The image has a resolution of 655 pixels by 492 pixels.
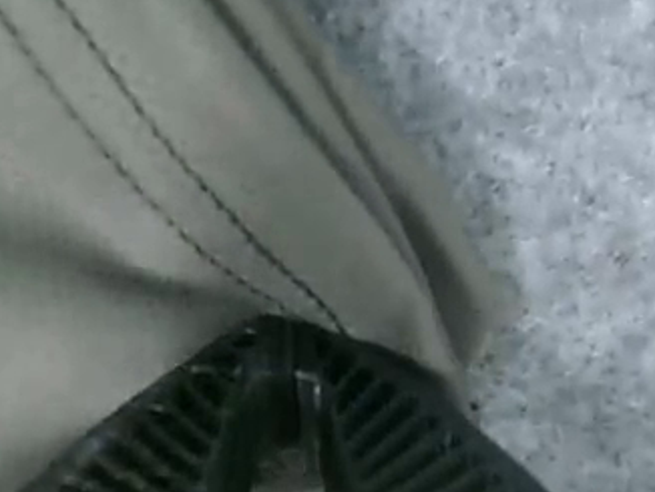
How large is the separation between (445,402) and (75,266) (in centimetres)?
5.0

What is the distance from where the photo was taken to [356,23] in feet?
0.38

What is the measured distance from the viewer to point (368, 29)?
0.12 meters

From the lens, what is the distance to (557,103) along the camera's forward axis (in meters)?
0.12

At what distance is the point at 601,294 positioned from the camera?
0.13 m

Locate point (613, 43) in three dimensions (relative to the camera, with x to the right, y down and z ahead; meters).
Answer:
(0.037, -0.026, 0.116)

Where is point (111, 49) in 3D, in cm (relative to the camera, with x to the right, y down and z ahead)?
(-2.6, -2.4, 11.1)

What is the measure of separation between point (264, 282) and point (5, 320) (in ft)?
0.11

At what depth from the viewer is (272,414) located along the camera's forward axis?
119 mm

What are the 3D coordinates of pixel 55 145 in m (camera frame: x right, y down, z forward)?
(-0.034, -0.012, 0.114)

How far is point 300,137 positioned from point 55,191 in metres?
0.03

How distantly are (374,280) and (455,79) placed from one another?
0.03 metres

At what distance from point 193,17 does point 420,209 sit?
0.123ft

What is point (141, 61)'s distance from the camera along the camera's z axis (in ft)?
0.36

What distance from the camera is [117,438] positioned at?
103 mm

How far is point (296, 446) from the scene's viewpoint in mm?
123

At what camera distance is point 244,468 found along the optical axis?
0.11 meters
